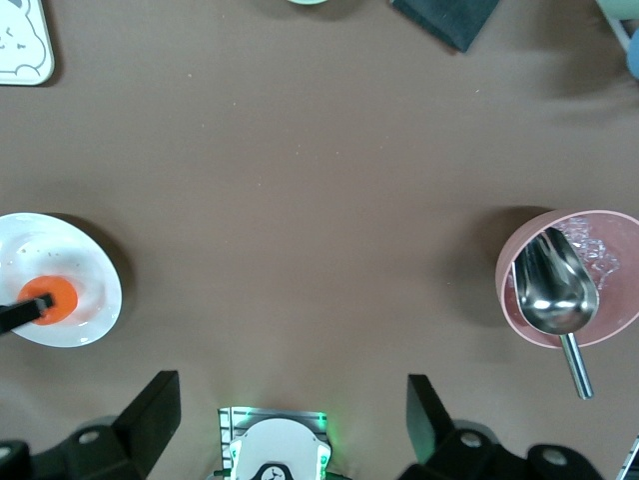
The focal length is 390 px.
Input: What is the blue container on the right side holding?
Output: It's pink, and holds clear plastic
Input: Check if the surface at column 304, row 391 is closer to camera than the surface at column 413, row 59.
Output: no
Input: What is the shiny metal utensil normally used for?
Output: Scooping or serving food
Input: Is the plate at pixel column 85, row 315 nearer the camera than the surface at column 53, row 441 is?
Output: yes
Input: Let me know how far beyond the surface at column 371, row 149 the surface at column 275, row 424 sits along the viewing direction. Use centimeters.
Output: 15cm
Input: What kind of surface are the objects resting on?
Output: They are on a plain, smooth, grayish-brown surface.
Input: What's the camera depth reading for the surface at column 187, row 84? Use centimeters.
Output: 51cm
